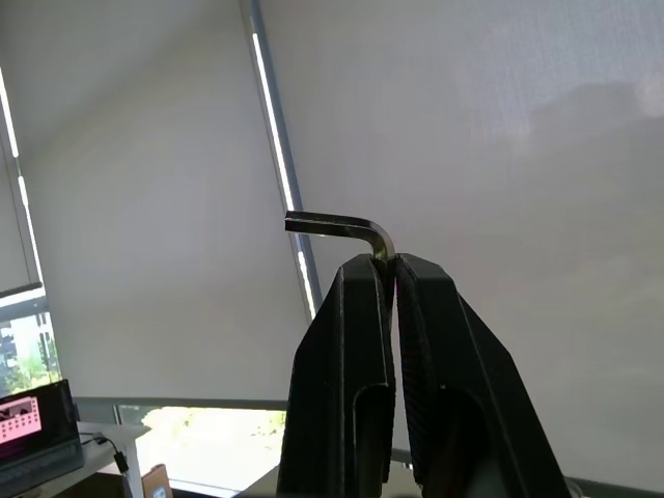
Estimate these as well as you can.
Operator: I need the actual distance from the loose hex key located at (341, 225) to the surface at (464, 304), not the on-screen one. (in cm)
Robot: 4.2 centimetres
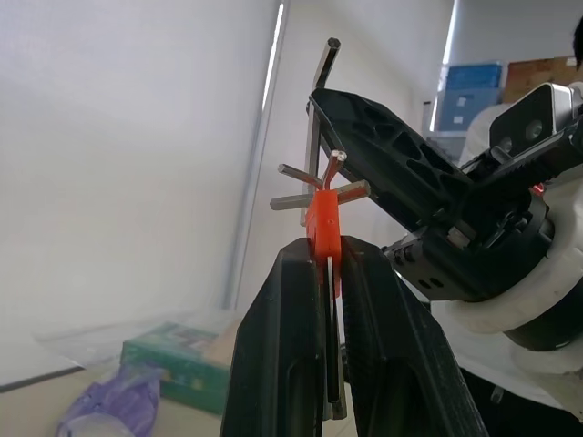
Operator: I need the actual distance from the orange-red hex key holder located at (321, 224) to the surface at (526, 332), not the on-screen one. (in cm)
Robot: 9.4 centimetres
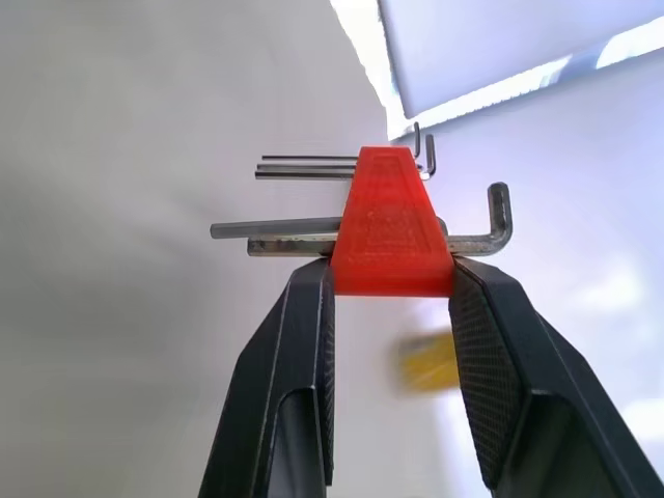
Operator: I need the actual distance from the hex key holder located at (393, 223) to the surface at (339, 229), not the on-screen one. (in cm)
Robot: 1.7 centimetres
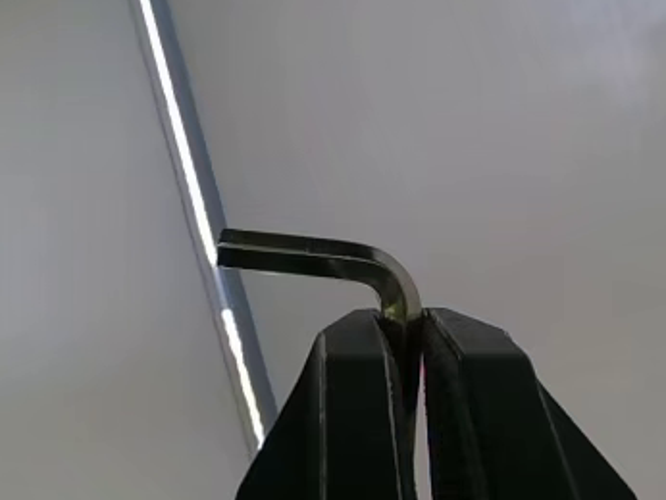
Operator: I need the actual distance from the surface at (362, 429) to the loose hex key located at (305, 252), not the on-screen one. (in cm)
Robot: 4.3 centimetres
